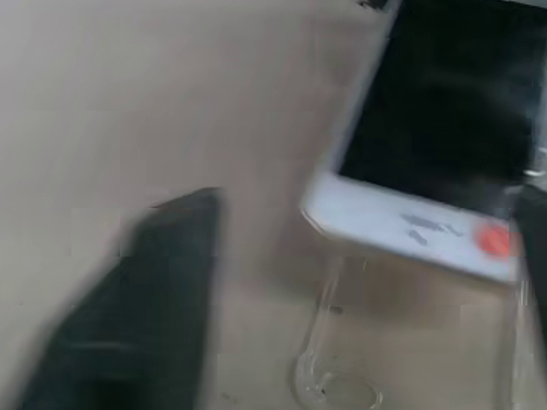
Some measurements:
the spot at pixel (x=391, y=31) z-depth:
19 cm
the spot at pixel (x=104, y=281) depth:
8 cm
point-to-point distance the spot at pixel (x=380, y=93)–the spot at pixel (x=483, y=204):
5 cm
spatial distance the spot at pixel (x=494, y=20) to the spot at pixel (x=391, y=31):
3 cm
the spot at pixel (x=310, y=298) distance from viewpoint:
17 cm
